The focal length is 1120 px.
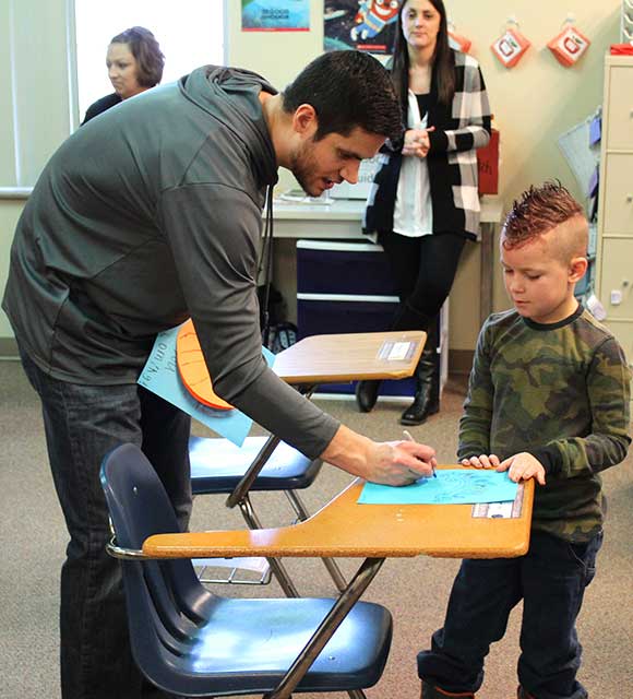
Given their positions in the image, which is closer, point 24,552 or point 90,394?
point 90,394

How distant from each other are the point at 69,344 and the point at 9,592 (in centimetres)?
128

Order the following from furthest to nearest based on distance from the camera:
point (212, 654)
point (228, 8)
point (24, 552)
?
point (228, 8), point (24, 552), point (212, 654)

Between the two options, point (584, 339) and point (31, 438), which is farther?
point (31, 438)

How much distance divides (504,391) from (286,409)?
0.42 m

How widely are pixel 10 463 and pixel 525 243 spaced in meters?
2.55

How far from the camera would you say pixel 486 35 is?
471 cm

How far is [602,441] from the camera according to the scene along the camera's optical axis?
174 centimetres

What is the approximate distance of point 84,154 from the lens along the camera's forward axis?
1739mm

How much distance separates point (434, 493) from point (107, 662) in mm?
683

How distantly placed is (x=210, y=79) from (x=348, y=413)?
110 inches

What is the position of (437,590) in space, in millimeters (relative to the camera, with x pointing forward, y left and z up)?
(2840, -304, -607)

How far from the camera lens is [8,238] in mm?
5262

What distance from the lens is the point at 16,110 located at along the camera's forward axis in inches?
200

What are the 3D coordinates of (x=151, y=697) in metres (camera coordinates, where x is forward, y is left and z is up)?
(2.11, 0.31, -0.65)

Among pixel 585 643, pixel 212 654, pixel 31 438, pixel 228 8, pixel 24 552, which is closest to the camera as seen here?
pixel 212 654

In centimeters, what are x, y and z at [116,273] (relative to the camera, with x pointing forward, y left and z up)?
(174, 31, 12)

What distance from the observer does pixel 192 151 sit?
159cm

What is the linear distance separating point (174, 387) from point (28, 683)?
91 centimetres

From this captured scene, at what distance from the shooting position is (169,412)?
81.7 inches

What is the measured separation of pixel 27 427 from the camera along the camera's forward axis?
4258 millimetres

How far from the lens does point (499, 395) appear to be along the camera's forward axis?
6.14 ft

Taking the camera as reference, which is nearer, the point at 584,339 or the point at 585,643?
the point at 584,339
